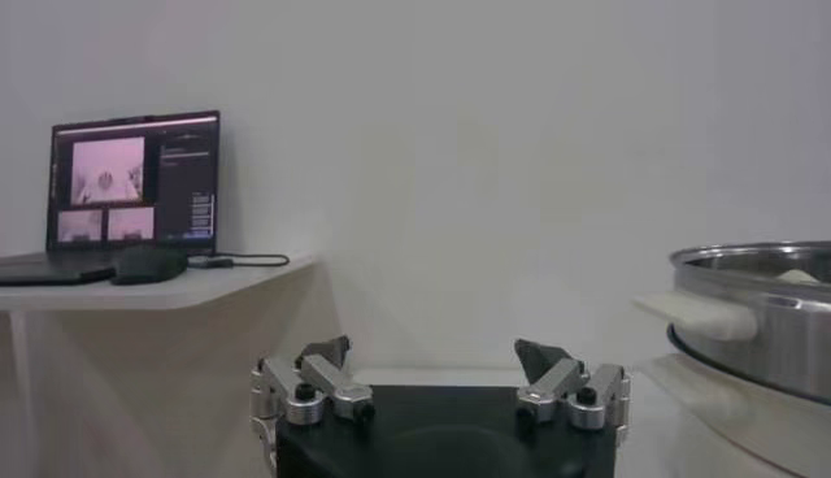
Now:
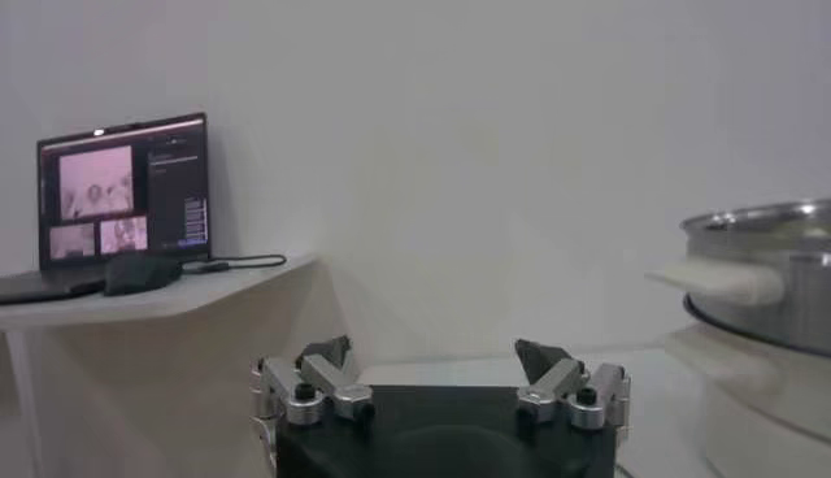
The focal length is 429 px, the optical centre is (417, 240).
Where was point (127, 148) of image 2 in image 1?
[140, 139]
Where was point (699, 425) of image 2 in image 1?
[676, 449]
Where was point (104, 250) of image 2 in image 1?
[110, 236]
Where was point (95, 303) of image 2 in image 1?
[103, 291]
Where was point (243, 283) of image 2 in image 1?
[246, 282]
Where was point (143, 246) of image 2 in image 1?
[149, 236]
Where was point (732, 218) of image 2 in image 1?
[720, 253]
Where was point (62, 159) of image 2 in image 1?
[76, 145]
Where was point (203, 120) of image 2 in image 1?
[216, 117]
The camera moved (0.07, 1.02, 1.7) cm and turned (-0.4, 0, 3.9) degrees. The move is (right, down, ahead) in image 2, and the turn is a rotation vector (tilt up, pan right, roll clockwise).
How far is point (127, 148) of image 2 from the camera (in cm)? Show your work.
Match in image 1: (140, 139)
Lens distortion: small
With the camera's turn undone = (140, 139) rotated by (0.4, 0, -3.9) degrees = (133, 155)
Disparity in y = 155 - 148 = 7 px, too small to triangulate
Depth by eye ≈ 75.3 cm
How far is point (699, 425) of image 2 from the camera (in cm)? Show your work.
Match in image 1: (676, 449)
Lens distortion: small
With the camera's turn undone = (676, 449) rotated by (0.4, 0, -3.9) degrees = (689, 427)
Disparity in x = 689 - 699 = -10 px
Pixels from centre = 689 - 417 = 272 px
Depth = (focal length × move right - pixels from centre × move ahead) / disparity = (429 × 0.07 - 272 × 1.7) / (-10) = (30.03 - 462.4) / (-10) = -432.37 / (-10) = 43.2 cm
